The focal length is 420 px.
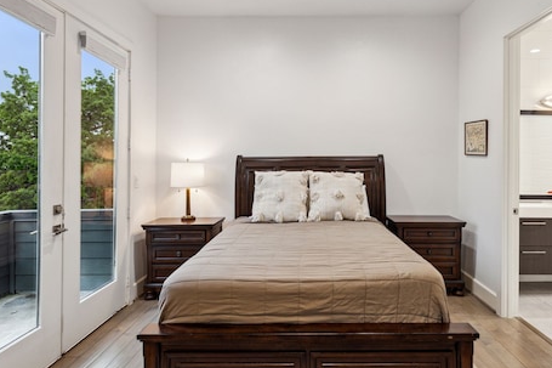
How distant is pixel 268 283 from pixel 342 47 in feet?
10.6

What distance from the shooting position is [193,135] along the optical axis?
4753mm

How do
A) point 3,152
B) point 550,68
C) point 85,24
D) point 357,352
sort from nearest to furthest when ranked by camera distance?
point 357,352, point 3,152, point 85,24, point 550,68

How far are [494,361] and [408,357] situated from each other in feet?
3.71

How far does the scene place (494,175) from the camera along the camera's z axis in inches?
143

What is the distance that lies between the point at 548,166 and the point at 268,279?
398cm

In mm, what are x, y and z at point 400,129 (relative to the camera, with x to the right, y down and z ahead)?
(1404, -612, 4599)

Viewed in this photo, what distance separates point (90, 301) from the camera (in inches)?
135

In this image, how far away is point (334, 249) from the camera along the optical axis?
9.05ft

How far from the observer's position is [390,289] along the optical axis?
2.16 m

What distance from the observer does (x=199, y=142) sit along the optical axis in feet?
15.6

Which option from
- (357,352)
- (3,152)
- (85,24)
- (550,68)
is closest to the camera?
(357,352)

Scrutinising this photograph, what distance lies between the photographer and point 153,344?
2.13 metres

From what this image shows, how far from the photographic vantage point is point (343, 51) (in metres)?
4.59

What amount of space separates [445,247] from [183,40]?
3568 mm

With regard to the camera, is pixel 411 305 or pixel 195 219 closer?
pixel 411 305

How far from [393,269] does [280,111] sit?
9.22 ft

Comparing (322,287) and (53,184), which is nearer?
(322,287)

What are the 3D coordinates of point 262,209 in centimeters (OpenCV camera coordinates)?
(-12, 24, 403)

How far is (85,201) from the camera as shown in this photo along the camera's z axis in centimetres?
336

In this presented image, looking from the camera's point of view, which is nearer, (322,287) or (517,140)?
(322,287)

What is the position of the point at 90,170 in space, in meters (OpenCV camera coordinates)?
(-1.45, -0.11, 3.43)

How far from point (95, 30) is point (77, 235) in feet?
5.20
